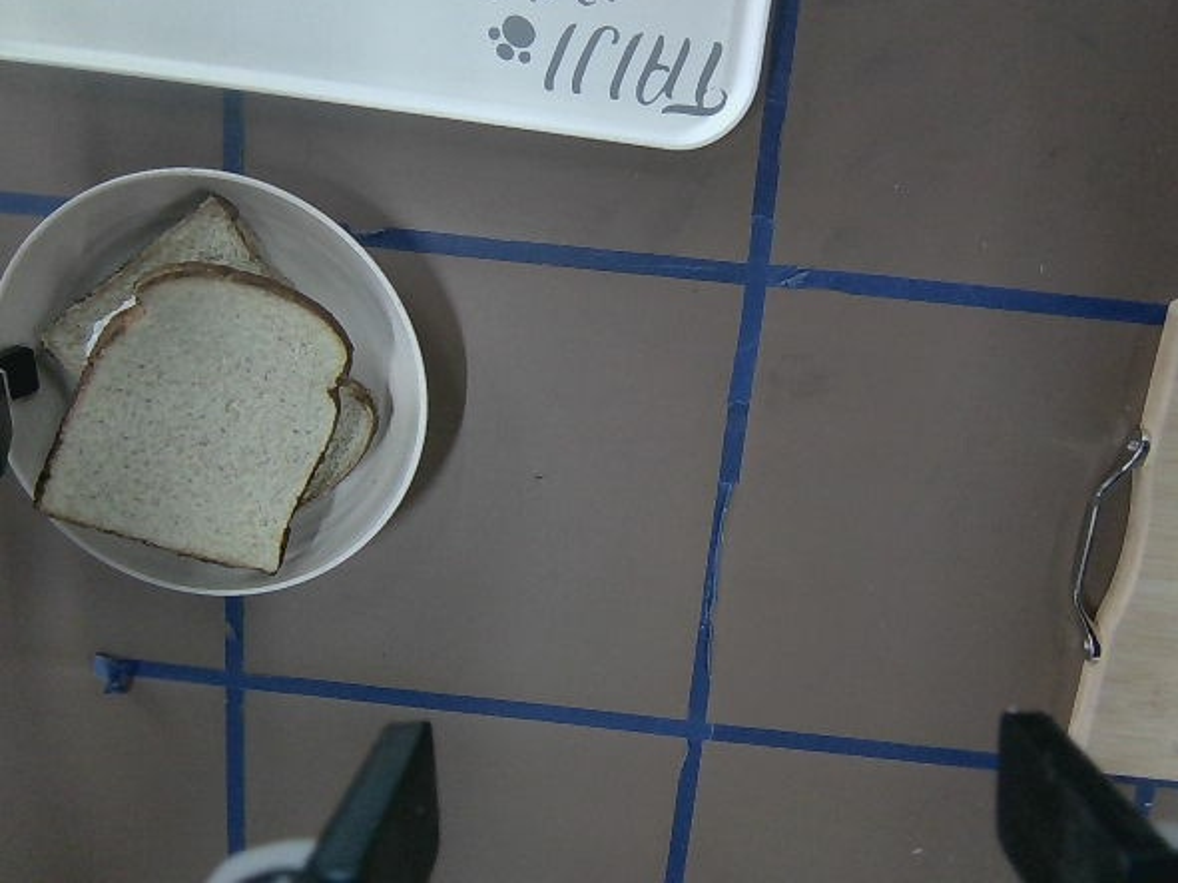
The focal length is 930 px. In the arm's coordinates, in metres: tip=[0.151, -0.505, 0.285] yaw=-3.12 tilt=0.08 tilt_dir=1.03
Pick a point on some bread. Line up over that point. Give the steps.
Bread: pixel (202, 415)
Spot straight below the gripper: (692, 419)
Gap right in the image: about -0.212 m
Gap up in the image: about 0.015 m
Image right, in the arm's axes = (cos(yaw), sin(yaw)) = (cos(-3.12), sin(-3.12)) = (-1.000, -0.022)
Image up, in the arm's axes = (-sin(yaw), cos(yaw)) = (0.022, -1.000)
Move = gap right * image right + gap up * image up = -0.212 * (-1.000, -0.022) + 0.015 * (0.022, -1.000) = (0.212, -0.010) m
Goal = tip + move = (0.151, -0.505) + (0.212, -0.010) = (0.363, -0.515) m
Distance to move = sqrt(0.212^2 + (-0.010)^2) = 0.212 m
Lined up before the move (within 0.02 m)? 0.212 >= 0.02, so no
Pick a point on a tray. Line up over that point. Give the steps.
Tray: pixel (579, 30)
Spot straight below the gripper: (692, 419)
Gap right in the image: about -0.047 m
Gap up in the image: about 0.176 m
Image right, in the arm's axes = (cos(yaw), sin(yaw)) = (cos(-3.12), sin(-3.12)) = (-1.000, -0.022)
Image up, in the arm's axes = (-sin(yaw), cos(yaw)) = (0.022, -1.000)
Move = gap right * image right + gap up * image up = -0.047 * (-1.000, -0.022) + 0.176 * (0.022, -1.000) = (0.051, -0.175) m
Goal = tip + move = (0.151, -0.505) + (0.051, -0.175) = (0.202, -0.680) m
Distance to move = sqrt(0.051^2 + (-0.175)^2) = 0.182 m
Lined up before the move (within 0.02 m)? 0.182 >= 0.02, so no
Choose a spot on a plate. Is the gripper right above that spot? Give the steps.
Plate: pixel (100, 230)
Spot straight below the gripper: (692, 419)
Gap right in the image: about -0.260 m
Gap up in the image: about 0.095 m
Image right, in the arm's axes = (cos(yaw), sin(yaw)) = (cos(-3.12), sin(-3.12)) = (-1.000, -0.022)
Image up, in the arm's axes = (-sin(yaw), cos(yaw)) = (0.022, -1.000)
Move = gap right * image right + gap up * image up = -0.260 * (-1.000, -0.022) + 0.095 * (0.022, -1.000) = (0.262, -0.089) m
Goal = tip + move = (0.151, -0.505) + (0.262, -0.089) = (0.413, -0.594) m
Distance to move = sqrt(0.262^2 + (-0.089)^2) = 0.277 m
Lined up (within 0.02 m)? 0.277 >= 0.02, so no
